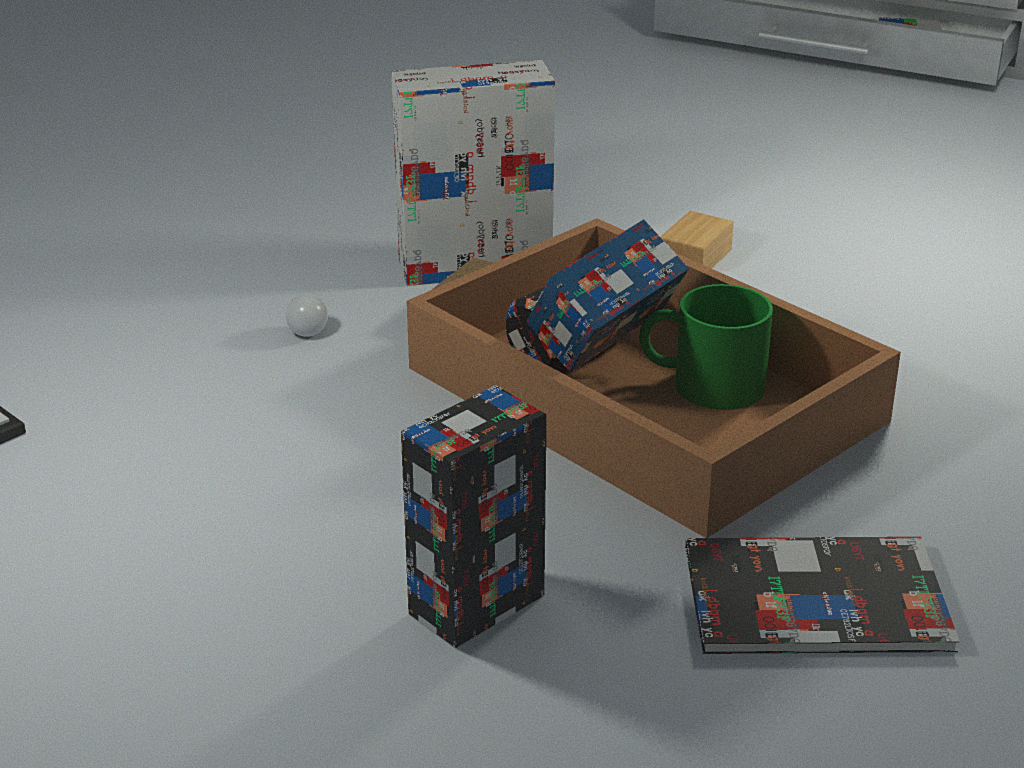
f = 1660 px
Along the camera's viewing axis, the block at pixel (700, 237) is 1.78 meters out.
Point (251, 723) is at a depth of 1.20 meters.
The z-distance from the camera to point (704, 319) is 1.59 meters.
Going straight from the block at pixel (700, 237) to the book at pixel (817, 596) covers 0.58 meters.
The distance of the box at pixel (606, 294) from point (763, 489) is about 0.23 meters.
